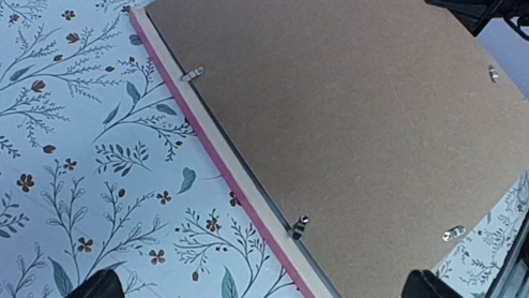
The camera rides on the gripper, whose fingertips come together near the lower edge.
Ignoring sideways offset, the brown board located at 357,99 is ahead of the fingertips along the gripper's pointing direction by 26 centimeters.
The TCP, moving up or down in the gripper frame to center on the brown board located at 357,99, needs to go 5 centimeters down.
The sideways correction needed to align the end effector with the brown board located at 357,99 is 9 centimeters right.
